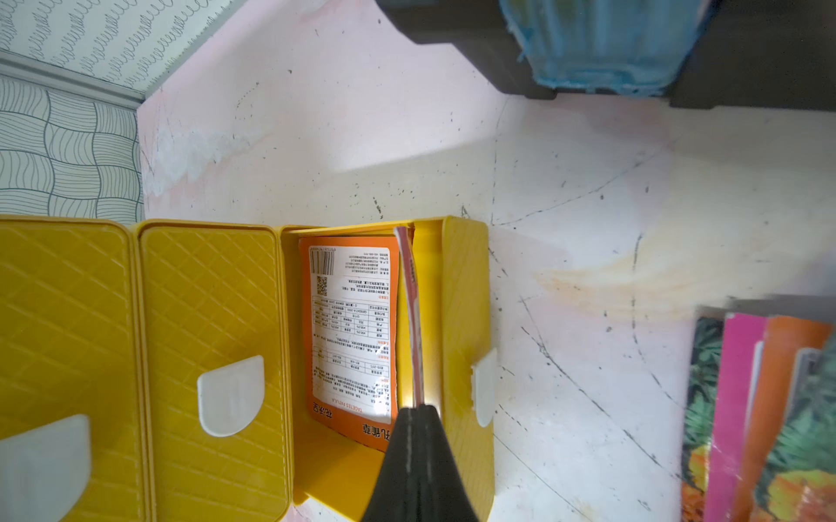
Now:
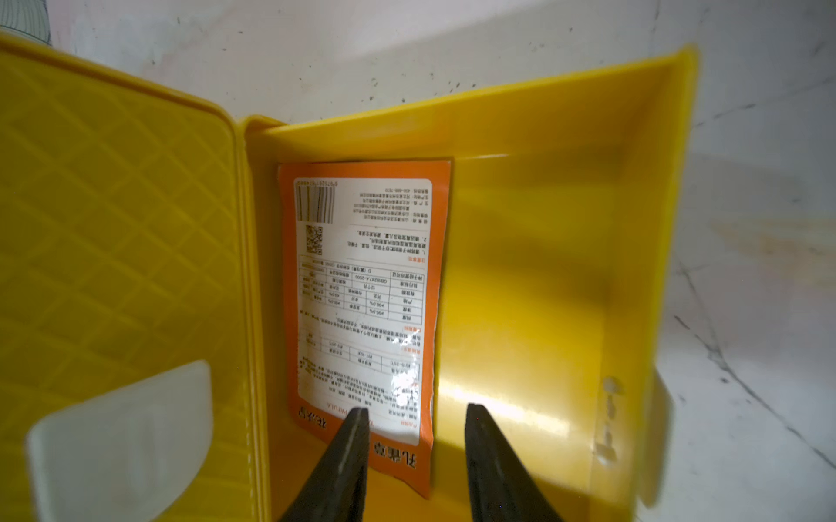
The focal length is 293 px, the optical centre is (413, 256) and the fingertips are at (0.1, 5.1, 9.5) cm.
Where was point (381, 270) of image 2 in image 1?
[363, 304]
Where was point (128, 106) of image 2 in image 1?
[231, 237]
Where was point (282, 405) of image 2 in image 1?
[302, 403]
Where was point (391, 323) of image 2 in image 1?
[369, 339]
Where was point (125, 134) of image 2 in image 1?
[230, 249]
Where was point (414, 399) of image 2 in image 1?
[387, 391]
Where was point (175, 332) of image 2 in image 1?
[247, 341]
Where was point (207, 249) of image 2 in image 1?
[262, 298]
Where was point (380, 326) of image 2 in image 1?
[363, 341]
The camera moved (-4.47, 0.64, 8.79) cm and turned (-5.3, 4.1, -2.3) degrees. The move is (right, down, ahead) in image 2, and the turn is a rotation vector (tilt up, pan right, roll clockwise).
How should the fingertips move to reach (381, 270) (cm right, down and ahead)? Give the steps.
Same point in image 1: (363, 304)
Lens distortion: small
Without the rotation = (363, 304) rotated by (5.3, -4.1, 2.3) degrees = (340, 275)
Disparity in x = 340 − 381 = -41 px
Pixels from centre = 340 − 413 = -73 px
Depth = (focal length × move right − pixels from centre × move ahead) ÷ disparity = (293 × (-4.47) − (-73) × 8.79) ÷ (-41) = (-1309.71 − (-641.67)) ÷ (-41) = -668.04 ÷ (-41) = 16.3 cm
Right of the camera = (x − centre x) × depth ÷ focal length = (381 − 413) × 16.3 ÷ 293 = -1.8 cm
Down from the camera = (y − centre y) × depth ÷ focal length = (270 − 256) × 16.3 ÷ 293 = 0.8 cm
Offset = (right, down, depth) − fingertips = (-1.8, 0.8, 16.3) − (0.1, 5.1, 9.5) = (-1.9, -4.3, 6.8) cm
Would the fingertips close on that exact spot? no
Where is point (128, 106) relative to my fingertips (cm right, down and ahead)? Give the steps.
Same point in image 1: (231, 237)
Lens distortion: small
Without the rotation = (231, 237) rotated by (5.3, -4.1, 2.3) degrees = (200, 200)
Disparity in y = 200 − 106 = 94 px
Pixels from centre = 200 − 256 = -56 px
Depth = (focal length × move down − pixels from centre × move ahead) ÷ disparity = (293 × 0.64 − (-56) × 8.79) ÷ 94 = (187.52 − (-492.24)) ÷ 94 = 679.76 ÷ 94 = 7.2 cm
Right of the camera ≈ -7.1 cm
Down from the camera ≈ -3.4 cm
Offset = (right, down, depth) − fingertips = (-7.1, -3.4, 7.2) − (0.1, 5.1, 9.5) = (-7.2, -8.5, -2.3) cm
Would the fingertips close on that exact spot? no
